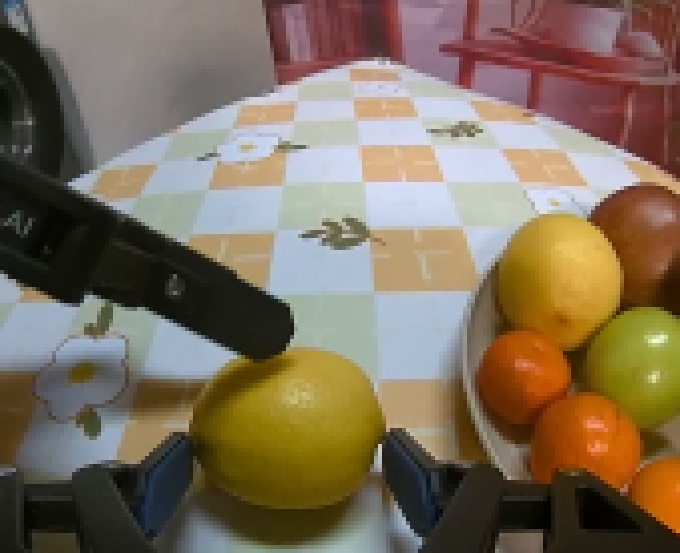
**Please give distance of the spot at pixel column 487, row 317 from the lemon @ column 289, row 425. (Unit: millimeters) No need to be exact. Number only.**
112

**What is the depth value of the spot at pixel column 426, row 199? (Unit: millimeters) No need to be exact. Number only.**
308

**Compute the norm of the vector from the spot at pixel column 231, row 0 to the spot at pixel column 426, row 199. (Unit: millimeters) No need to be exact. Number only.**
889

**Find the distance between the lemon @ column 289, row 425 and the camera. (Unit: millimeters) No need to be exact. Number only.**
121

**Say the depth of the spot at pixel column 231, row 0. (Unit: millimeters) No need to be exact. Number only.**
938

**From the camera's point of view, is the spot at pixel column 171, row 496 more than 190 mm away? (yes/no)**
no

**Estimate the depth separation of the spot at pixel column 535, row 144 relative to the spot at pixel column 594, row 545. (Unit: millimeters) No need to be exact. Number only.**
308

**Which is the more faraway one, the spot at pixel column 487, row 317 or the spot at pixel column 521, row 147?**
spot at pixel column 521, row 147

